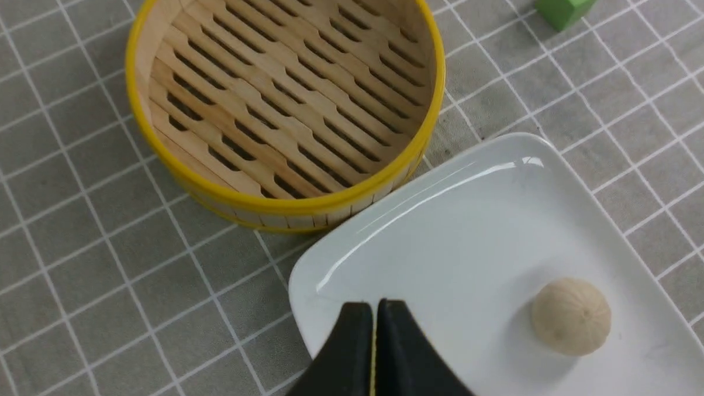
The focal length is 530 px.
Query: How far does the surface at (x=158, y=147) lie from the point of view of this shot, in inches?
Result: Its depth is about 13.8 inches.
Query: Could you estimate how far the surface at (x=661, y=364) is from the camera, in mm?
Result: The camera is 382 millimeters from the surface at (x=661, y=364).
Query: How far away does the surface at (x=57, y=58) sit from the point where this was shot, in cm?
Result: Roughly 44.2 centimeters.
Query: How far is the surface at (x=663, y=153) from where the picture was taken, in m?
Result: That's 0.457 meters.
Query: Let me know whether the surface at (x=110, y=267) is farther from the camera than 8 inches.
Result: Yes
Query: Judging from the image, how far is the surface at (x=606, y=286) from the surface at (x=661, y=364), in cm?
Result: roughly 6.4 centimeters
